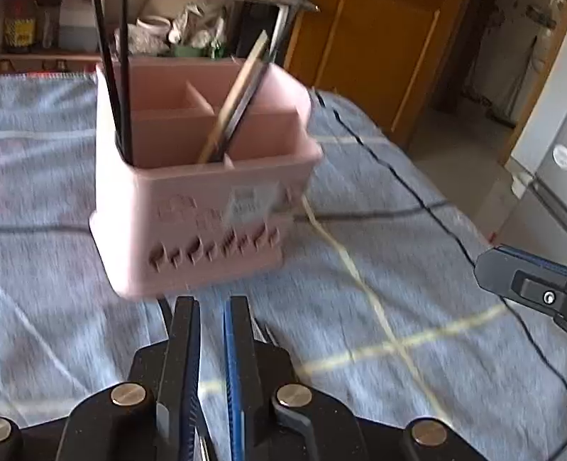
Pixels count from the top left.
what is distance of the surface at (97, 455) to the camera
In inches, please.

2.4 inches

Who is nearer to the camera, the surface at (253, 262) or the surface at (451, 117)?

The surface at (253, 262)

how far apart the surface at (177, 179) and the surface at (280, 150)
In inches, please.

4.5 inches

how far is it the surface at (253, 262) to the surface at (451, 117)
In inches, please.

127.5 inches

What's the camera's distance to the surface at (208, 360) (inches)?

10.9 inches

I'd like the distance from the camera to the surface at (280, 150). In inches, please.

13.4 inches

